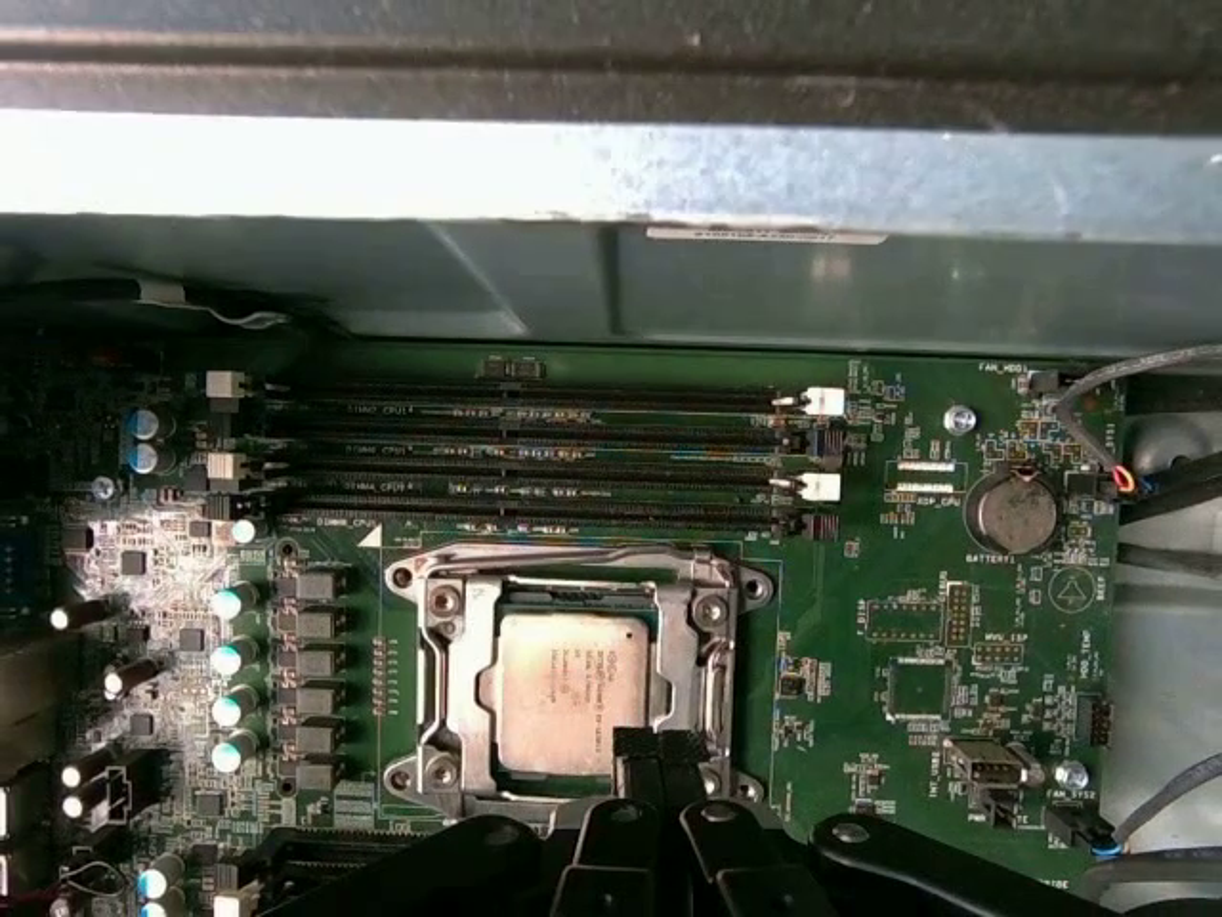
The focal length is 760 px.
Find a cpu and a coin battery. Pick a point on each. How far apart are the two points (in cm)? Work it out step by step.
Cpu: pixel (568, 688), depth: about 19.6 cm
Coin battery: pixel (1009, 512), depth: about 19.3 cm
Offset across the image: about 12.2 cm
Depth offset = 19.6 - 19.3 = 0.3 cm
Straight-line distance = sqrt(offset across the image^2 + depth offset^2) = sqrt(12.2^2 + 0.3^2) = 12.2 cm
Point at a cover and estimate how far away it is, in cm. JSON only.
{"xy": [472, 663], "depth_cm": 19.7}
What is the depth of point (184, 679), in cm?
20.6
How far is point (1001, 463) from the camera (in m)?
0.197
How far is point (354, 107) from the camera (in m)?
0.050
